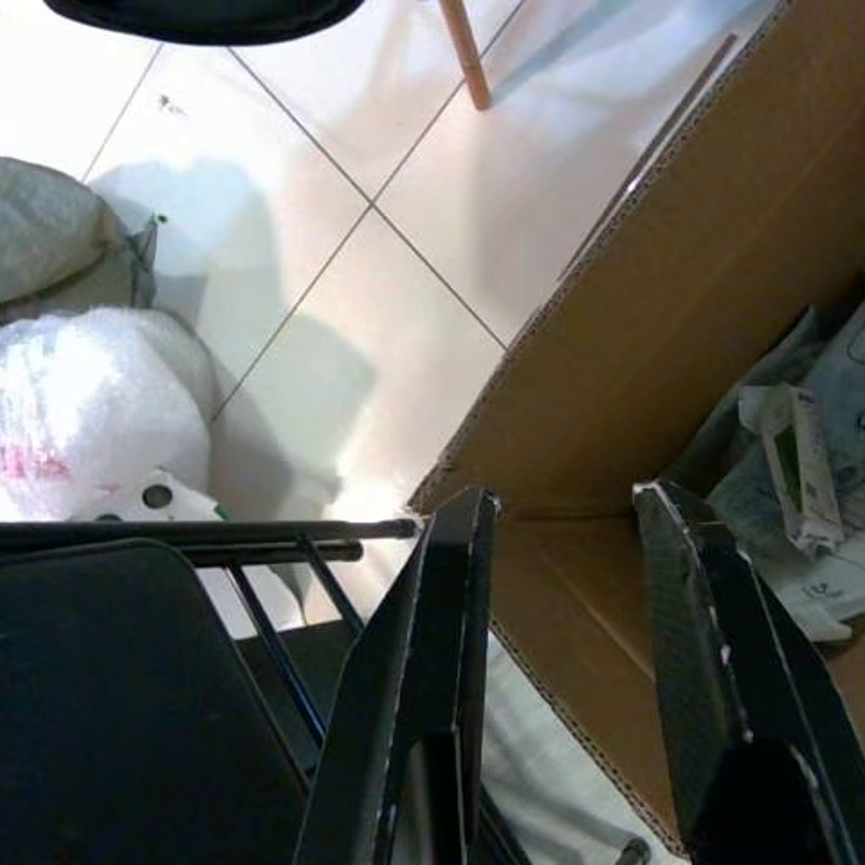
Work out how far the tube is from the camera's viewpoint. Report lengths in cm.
42.6
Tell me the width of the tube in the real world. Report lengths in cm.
3.6
